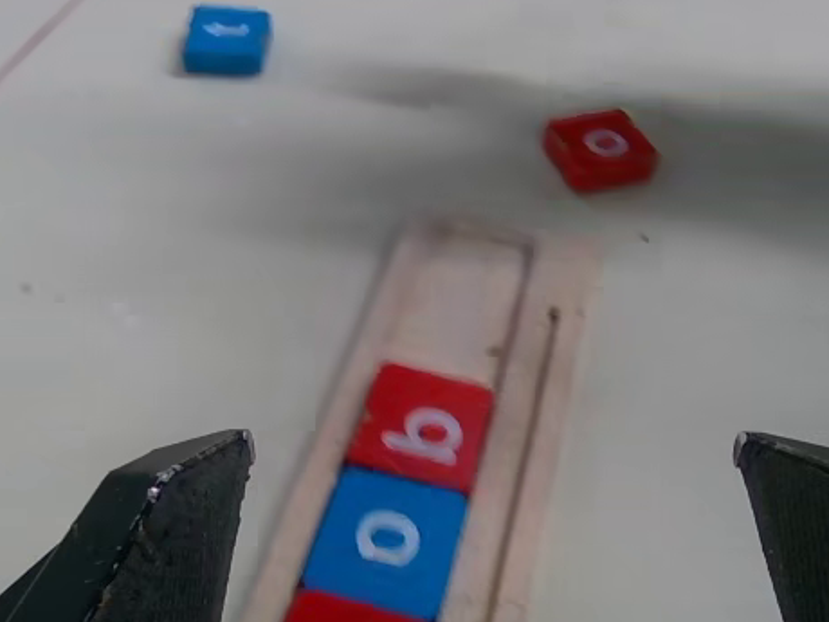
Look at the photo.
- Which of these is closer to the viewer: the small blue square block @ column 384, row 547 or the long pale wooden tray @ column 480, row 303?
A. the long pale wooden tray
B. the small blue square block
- B. the small blue square block
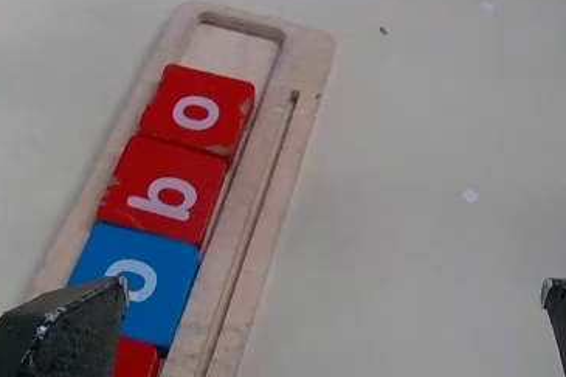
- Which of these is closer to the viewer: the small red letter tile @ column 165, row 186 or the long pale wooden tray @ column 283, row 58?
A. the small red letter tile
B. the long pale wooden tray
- A. the small red letter tile
